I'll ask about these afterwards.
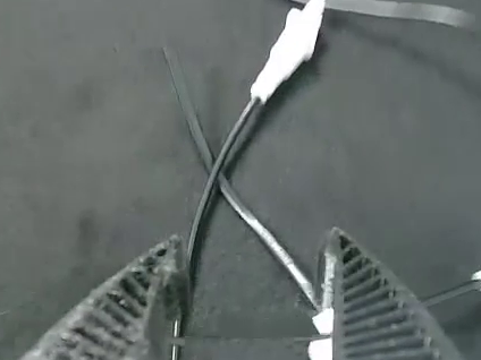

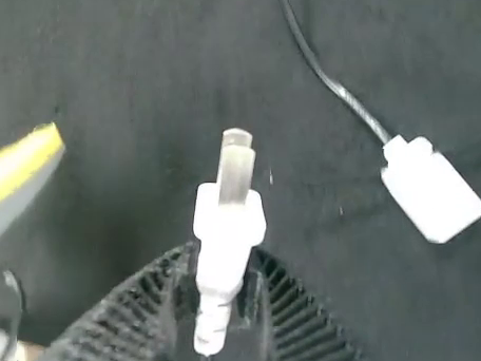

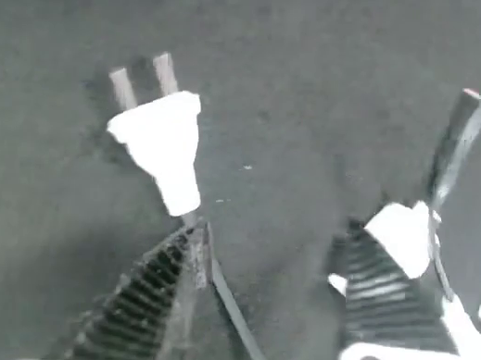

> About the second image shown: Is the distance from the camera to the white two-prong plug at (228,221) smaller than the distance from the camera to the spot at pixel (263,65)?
yes
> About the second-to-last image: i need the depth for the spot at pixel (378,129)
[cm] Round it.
27
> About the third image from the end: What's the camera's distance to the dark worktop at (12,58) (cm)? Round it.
24
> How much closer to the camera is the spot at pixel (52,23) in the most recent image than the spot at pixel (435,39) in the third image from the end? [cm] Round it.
13
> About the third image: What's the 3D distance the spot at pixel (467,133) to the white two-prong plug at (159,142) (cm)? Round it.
16
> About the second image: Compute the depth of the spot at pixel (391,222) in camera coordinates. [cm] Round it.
27
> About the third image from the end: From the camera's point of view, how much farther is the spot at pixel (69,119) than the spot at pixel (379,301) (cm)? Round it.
13
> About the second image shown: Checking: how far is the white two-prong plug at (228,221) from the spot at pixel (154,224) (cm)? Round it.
19
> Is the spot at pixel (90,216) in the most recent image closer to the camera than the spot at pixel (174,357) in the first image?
yes
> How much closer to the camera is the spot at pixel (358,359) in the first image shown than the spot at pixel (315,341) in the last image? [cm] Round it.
12
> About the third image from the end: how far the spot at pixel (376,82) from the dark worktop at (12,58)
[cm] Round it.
17
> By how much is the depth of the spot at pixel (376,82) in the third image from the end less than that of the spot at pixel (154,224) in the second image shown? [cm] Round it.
6
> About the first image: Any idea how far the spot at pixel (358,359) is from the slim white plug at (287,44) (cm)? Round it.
17
